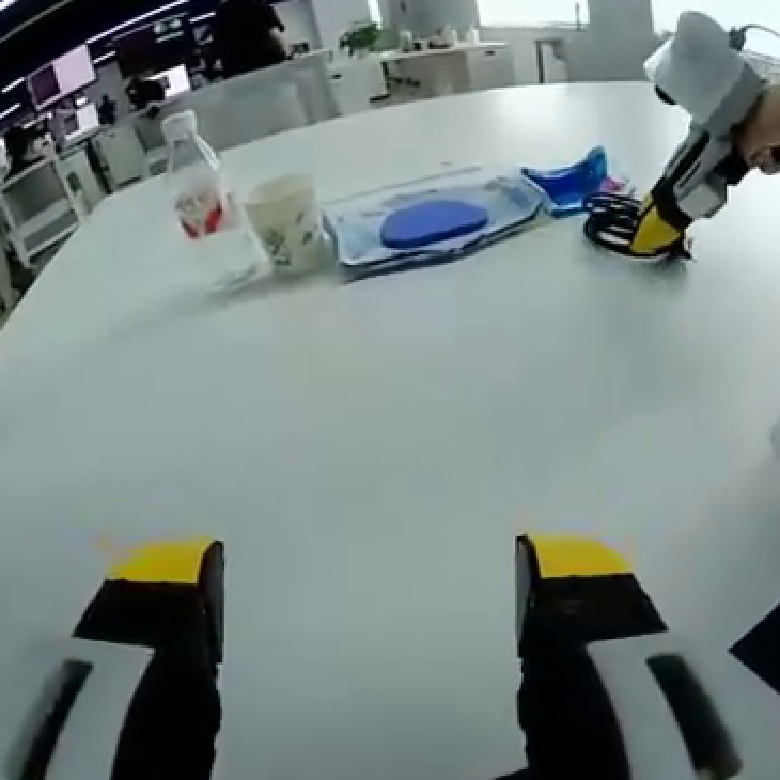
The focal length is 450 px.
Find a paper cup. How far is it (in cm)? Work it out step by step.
Position in the image: (281, 204)
Edges: (256, 232), (319, 218)
Size in the image = sqrt((319 - 256)**2 + (232 - 218)**2) = 65 px
Real size ~ 5.7 cm
Depth = focal length * real size / size in the image = 450 * 5.7 / 65 = 39.5 cm
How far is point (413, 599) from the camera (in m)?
0.18
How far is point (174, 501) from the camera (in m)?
0.24
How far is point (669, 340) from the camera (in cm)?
25.9
